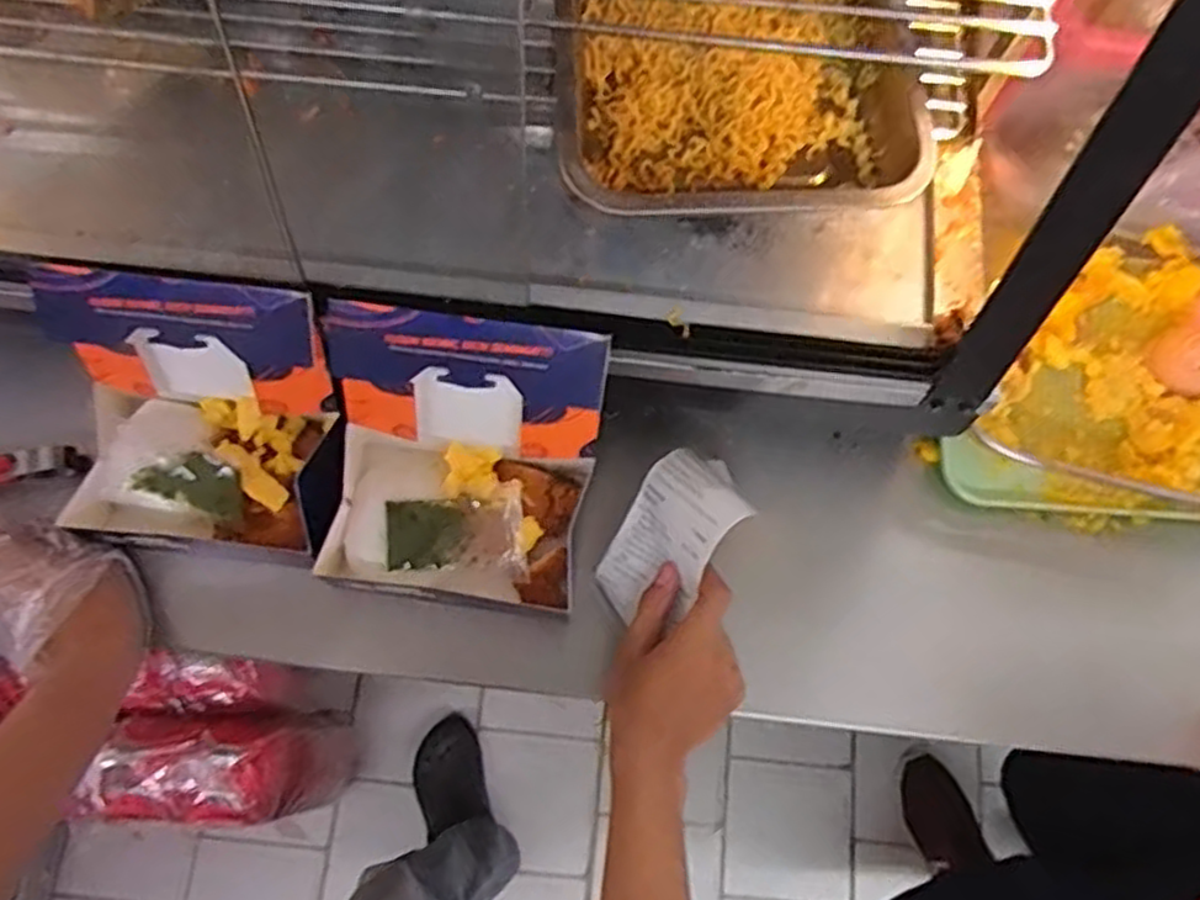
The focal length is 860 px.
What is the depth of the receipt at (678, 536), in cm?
60.7
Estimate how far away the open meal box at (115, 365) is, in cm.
58.2
